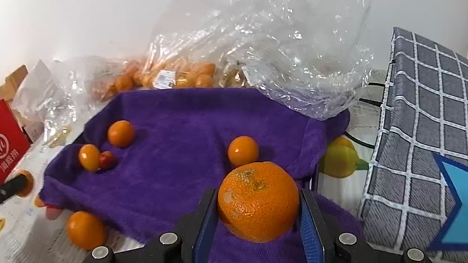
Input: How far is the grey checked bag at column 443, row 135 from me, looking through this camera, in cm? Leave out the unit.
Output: 20.5
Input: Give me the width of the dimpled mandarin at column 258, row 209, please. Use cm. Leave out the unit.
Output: 3.9
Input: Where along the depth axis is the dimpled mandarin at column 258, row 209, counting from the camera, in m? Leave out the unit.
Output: 0.099
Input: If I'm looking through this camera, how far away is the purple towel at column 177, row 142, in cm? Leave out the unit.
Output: 28.7
